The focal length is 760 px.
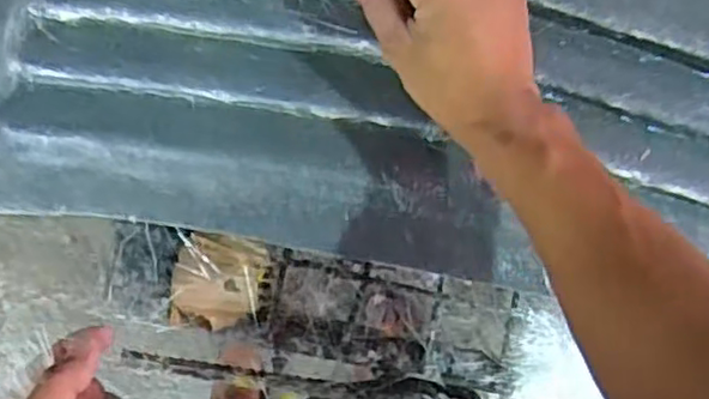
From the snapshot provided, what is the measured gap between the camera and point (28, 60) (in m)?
0.48

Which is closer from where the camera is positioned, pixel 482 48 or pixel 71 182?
pixel 482 48

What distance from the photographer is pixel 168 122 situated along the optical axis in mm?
479

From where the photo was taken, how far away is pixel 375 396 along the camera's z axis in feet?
1.73

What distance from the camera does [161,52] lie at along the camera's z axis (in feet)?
1.59

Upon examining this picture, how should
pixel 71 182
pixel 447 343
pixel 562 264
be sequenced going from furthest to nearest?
pixel 447 343, pixel 71 182, pixel 562 264

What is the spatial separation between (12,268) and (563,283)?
112.1 cm

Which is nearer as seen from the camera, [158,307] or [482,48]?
[482,48]

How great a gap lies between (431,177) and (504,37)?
10.1 centimetres

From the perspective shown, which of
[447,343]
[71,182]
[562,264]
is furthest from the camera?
[447,343]

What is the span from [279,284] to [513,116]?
0.20 meters

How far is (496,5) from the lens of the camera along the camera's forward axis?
41.5 centimetres

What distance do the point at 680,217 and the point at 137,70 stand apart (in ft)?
1.20

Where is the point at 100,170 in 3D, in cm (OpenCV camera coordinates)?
(-15.7, -1.7, 47.3)

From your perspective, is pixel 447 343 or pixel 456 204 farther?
pixel 447 343

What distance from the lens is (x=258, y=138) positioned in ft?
1.58

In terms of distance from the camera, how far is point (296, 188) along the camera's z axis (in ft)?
1.57

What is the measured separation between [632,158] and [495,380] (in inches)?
7.05

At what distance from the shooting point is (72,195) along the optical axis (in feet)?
1.55

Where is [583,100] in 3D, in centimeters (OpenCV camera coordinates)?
(14.7, -6.3, 49.1)

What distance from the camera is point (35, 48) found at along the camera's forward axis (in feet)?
1.57

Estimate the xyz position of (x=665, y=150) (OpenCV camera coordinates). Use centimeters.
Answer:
(20.5, -3.2, 50.3)

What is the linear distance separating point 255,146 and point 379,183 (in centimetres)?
8.1
